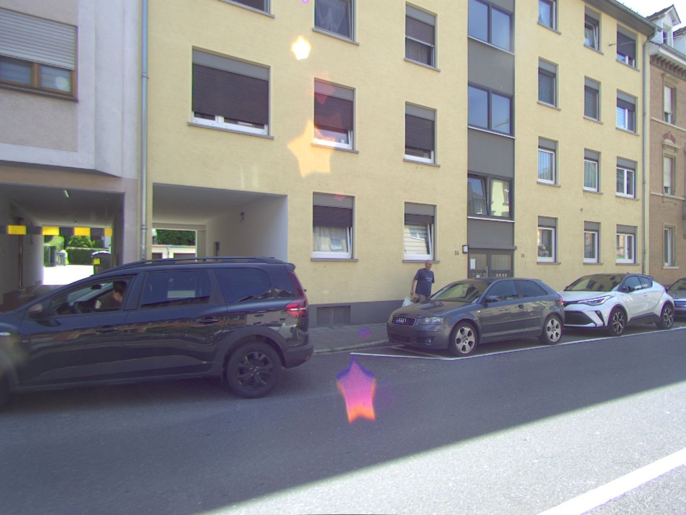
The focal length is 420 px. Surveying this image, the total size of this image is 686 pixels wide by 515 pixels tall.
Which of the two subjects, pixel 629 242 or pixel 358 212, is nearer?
pixel 358 212

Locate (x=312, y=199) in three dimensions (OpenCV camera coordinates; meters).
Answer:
(-0.76, -1.42, 10.74)

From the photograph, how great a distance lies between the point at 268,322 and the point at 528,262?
40.3 feet

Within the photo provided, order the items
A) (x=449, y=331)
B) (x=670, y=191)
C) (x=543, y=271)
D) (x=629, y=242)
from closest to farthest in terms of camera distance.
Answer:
(x=449, y=331) → (x=543, y=271) → (x=629, y=242) → (x=670, y=191)

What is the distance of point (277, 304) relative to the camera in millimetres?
5229

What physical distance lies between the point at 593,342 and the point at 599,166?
37.4ft

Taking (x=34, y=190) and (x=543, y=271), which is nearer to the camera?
(x=34, y=190)

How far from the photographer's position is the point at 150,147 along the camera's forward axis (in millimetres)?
8700

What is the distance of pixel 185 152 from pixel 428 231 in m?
7.23

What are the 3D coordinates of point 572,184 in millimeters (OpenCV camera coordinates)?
(8867, -2723, 16188)

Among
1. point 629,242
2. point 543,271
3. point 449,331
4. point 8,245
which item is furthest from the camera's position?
point 629,242

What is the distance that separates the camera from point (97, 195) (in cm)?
1136

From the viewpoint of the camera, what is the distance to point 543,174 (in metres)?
15.6

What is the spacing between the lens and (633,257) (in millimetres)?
18612

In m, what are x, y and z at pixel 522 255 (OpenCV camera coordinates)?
(6.29, -0.08, 14.70)

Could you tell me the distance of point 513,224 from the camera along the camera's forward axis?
14493mm

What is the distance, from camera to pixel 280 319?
517 centimetres

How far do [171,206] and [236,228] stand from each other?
2.68 m

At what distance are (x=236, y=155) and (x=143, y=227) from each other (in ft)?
8.18

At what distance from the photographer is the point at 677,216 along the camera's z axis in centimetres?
2064

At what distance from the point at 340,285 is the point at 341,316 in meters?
0.79

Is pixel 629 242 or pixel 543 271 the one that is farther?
pixel 629 242

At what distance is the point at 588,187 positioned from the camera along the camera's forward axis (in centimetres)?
1689
